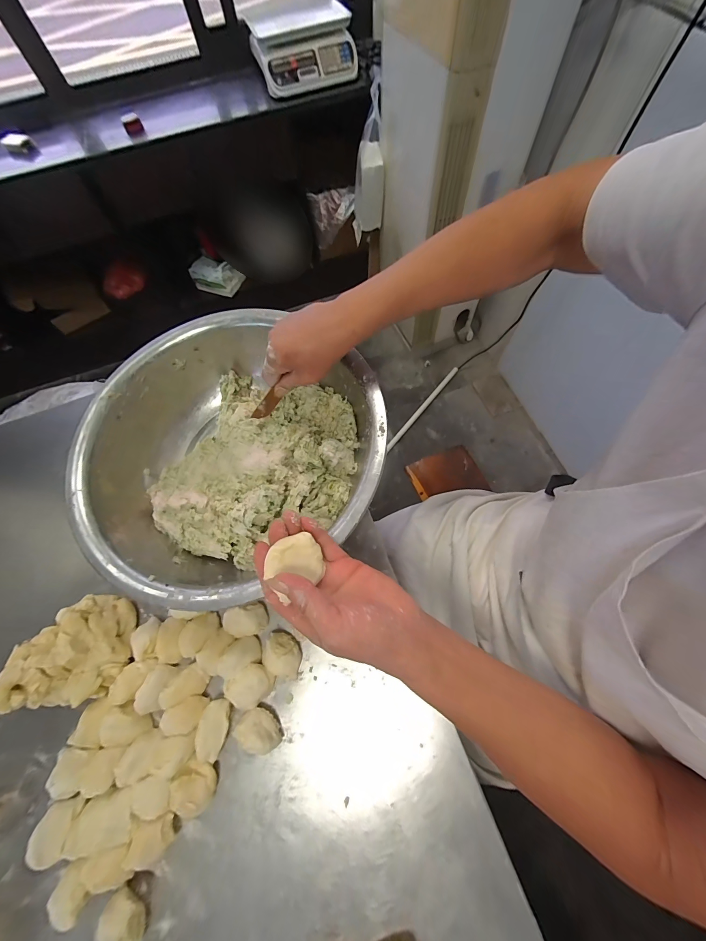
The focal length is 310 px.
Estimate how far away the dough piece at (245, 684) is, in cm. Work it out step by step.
Edge pixels: (226, 699), (264, 666)
Physical size: about 6.0 cm
Apparent size = sqrt((264 - 226)^2 + (699 - 666)^2) = 50 px
Depth = focal length * physical size / apparent size = 310 * 6.0 / 50 = 37.2 cm
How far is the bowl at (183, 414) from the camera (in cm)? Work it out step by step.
Edge pixels: (67, 460), (385, 460)
Physical size: about 43.6 cm
Apparent size = 385 - 67 = 318 px
Depth = focal length * physical size / apparent size = 310 * 43.6 / 318 = 42.5 cm
